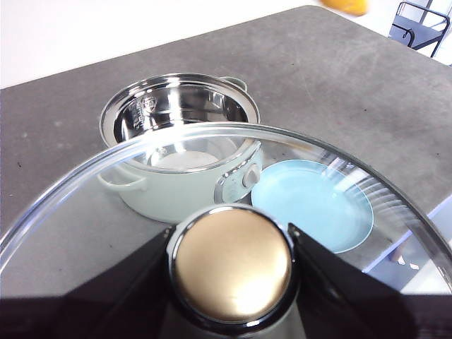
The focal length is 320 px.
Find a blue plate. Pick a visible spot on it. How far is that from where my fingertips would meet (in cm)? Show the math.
Where the fingertips would meet: pixel (231, 234), depth ≈ 13.3 cm
Blue plate: pixel (305, 193), depth ≈ 52.8 cm
Forward = object depth - fingertip depth = 52.8 - 13.3 = 39.5 cm
Right of the fingertips ≈ 12.2 cm
Down from the fingertips ≈ 1.3 cm
Distance = sqrt(forward^2 + right^2 + down^2) = sqrt(39.5^2 + 12.2^2 + 1.3^2) = 41.4 cm
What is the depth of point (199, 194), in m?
0.450
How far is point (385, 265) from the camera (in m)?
0.471
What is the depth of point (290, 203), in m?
0.521
